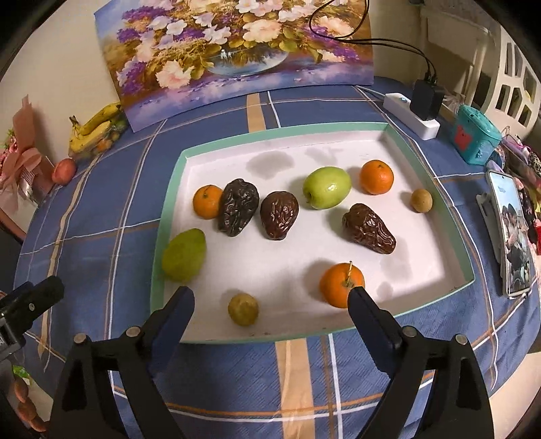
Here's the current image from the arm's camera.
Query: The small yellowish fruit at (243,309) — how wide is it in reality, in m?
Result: 0.025
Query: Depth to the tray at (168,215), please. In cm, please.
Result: 20.6
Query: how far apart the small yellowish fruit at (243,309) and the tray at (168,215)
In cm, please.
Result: 13.0
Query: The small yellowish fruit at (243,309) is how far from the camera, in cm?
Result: 15.0
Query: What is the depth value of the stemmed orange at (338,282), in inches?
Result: 5.5
